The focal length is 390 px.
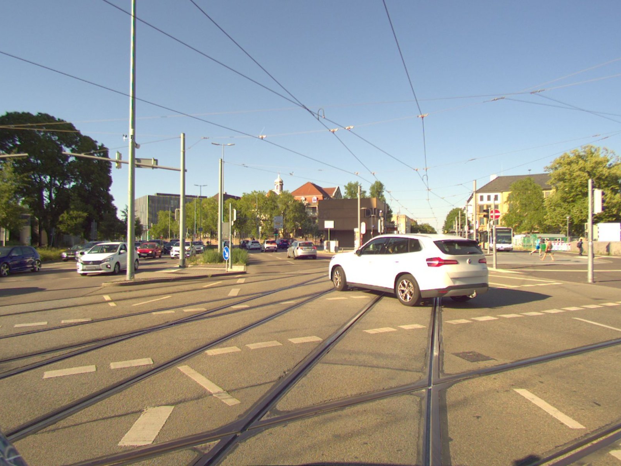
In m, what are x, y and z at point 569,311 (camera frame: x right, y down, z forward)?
(5.70, 1.67, 8.89)

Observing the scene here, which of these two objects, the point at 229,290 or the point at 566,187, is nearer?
the point at 229,290

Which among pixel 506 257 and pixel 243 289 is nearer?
pixel 506 257

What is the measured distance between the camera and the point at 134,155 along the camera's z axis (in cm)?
1366

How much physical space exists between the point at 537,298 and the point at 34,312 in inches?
494

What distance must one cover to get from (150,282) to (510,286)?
11.4m

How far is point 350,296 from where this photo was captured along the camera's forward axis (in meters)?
10.9

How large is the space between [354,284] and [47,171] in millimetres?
55694

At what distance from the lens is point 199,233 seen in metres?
76.1

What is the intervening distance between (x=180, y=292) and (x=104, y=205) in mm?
53368

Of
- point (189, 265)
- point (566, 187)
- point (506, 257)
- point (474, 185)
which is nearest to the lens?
point (506, 257)

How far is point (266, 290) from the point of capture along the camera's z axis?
12382mm

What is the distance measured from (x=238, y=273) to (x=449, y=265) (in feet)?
46.0

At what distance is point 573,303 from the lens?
33.0ft

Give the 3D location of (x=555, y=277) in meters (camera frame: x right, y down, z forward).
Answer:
(11.22, 1.96, 18.46)

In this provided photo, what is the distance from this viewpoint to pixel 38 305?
30.0ft

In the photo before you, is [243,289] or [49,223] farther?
[49,223]

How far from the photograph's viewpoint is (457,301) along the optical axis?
7956 mm

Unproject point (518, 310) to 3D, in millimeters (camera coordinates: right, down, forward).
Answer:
(4674, 1709, 9024)

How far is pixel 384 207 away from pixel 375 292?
53.2 metres

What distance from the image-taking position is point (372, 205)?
58.9m

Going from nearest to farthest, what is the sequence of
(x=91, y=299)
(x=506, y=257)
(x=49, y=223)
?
1. (x=506, y=257)
2. (x=91, y=299)
3. (x=49, y=223)

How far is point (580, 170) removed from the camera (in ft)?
269
